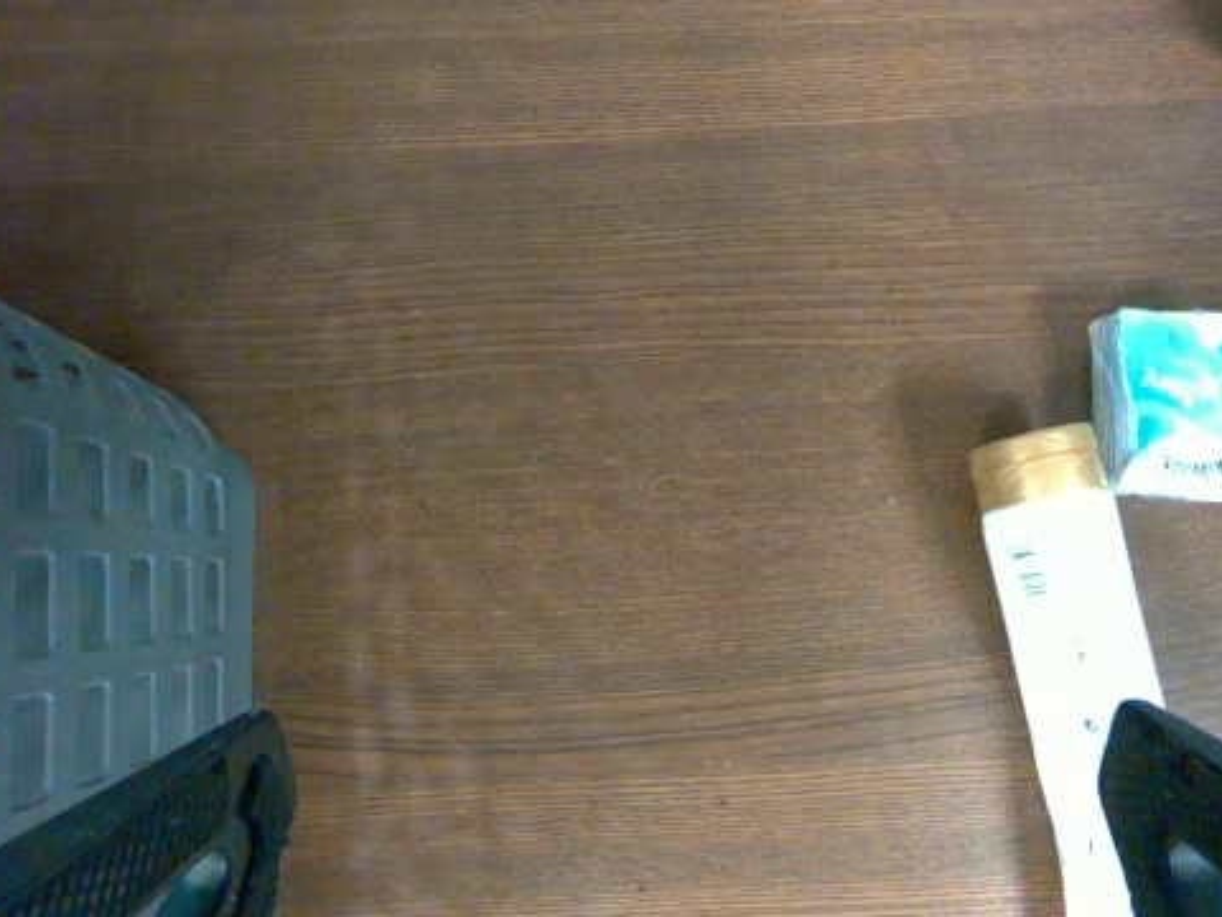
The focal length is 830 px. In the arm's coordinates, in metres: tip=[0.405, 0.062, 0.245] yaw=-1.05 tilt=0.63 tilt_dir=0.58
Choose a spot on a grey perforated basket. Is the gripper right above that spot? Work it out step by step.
Grey perforated basket: at (70, 495)
Spot straight below the gripper: (727, 644)
Error right in the image ≈ -0.177 m
Error up in the image ≈ 0.044 m
Image right, in the arm's axes = (cos(yaw), sin(yaw)) = (cos(-1.05), sin(-1.05)) = (0.498, -0.867)
Image up, in the arm's axes = (-sin(yaw), cos(yaw)) = (0.867, 0.498)
Move = error right · image right + error up · image up = -0.177 · (0.498, -0.867) + 0.044 · (0.867, 0.498) = (-0.050, 0.175) m
Target = tip + move = (0.405, 0.062) + (-0.050, 0.175) = (0.355, 0.237) m
Length of the move = √((-0.050)² + 0.175²) = 0.182 m
Lined up (within 0.02 m)? 0.182 ≥ 0.02, so no
